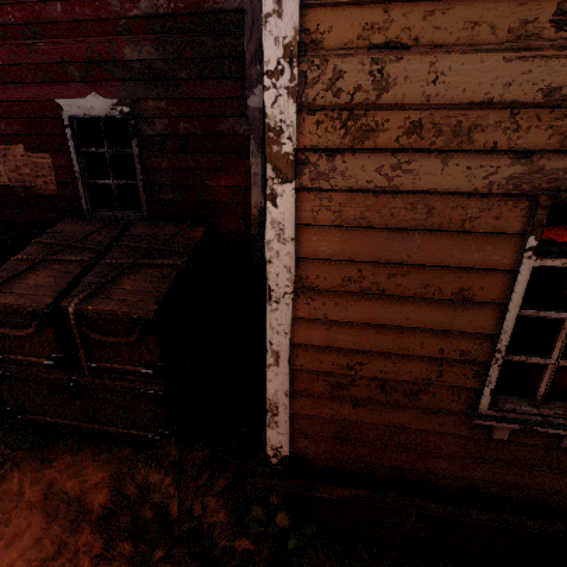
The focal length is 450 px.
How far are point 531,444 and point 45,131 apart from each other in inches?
234

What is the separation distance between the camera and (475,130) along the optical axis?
218 centimetres

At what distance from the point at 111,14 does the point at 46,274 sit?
117 inches

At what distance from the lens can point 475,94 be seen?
2.09 meters

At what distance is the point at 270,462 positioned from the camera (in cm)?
362

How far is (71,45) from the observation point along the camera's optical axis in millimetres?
4762

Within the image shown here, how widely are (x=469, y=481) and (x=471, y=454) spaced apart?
296mm

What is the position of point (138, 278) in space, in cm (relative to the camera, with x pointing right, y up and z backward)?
(-154, 6, -457)

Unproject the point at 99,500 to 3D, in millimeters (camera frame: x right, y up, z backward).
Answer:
(-1840, -2140, -4399)

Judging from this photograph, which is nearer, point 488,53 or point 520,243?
point 488,53

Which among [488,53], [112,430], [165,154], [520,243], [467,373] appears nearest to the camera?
[488,53]

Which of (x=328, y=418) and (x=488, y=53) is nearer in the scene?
(x=488, y=53)

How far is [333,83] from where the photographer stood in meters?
2.11

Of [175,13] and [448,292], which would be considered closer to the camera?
[448,292]

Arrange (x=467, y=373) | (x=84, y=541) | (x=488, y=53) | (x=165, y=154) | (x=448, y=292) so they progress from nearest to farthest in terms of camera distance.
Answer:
(x=488, y=53) < (x=448, y=292) < (x=467, y=373) < (x=84, y=541) < (x=165, y=154)

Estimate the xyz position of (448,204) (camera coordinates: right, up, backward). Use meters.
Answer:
(0.83, 0.42, -2.39)

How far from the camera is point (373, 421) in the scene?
10.7 ft

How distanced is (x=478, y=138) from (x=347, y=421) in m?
2.05

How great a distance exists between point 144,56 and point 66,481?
185 inches

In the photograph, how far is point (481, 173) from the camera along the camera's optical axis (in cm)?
229

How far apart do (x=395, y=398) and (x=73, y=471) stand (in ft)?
11.7

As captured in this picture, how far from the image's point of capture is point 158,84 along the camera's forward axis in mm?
4935

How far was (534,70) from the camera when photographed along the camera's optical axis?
2.02 metres
